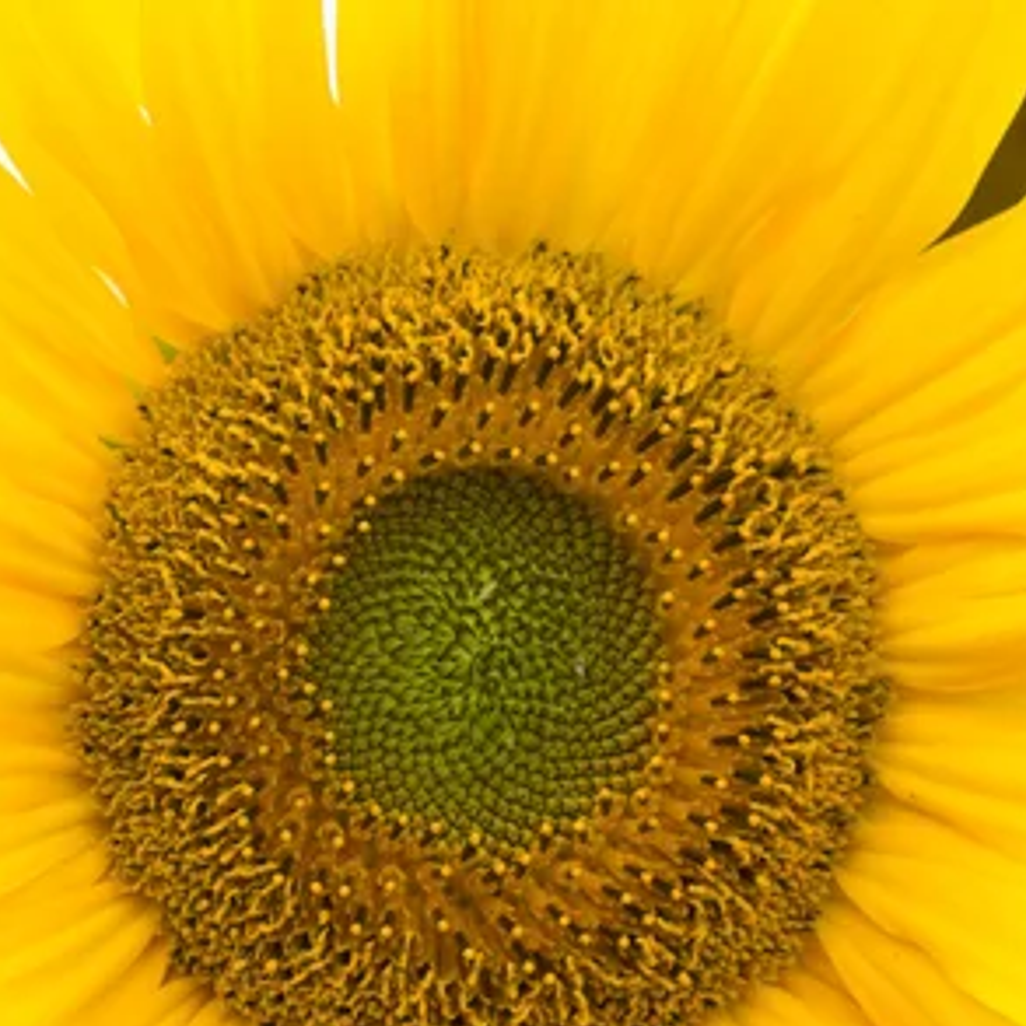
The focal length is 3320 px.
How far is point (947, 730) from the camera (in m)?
0.412
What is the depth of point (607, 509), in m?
0.424
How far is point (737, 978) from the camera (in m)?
0.417
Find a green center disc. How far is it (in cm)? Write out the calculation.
Pixel: (488, 656)
Endpoints: (467, 470), (509, 845)
Size in pixels = √((509 − 467)² + (845 − 470)²) = 377 px
Actual size ≈ 4.8 cm
Distance = focal length × actual size / size in pixels = 3320 × 4.8 / 377 = 42.3 cm
